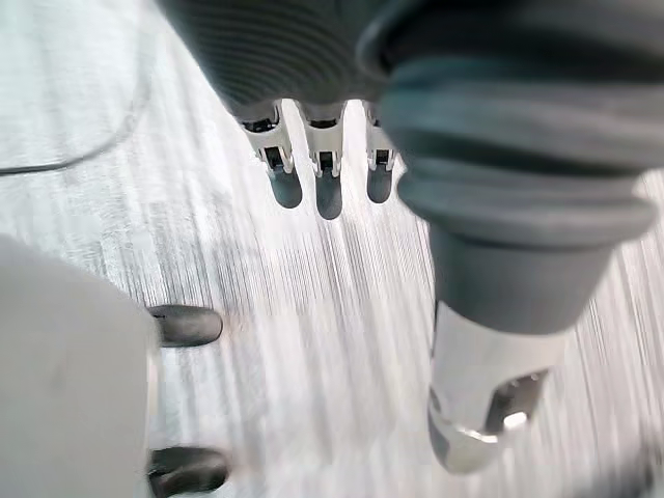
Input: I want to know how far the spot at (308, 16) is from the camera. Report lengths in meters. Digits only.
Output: 0.055
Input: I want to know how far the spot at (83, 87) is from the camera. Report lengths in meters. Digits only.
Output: 0.473
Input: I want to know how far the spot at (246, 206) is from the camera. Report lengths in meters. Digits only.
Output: 0.554
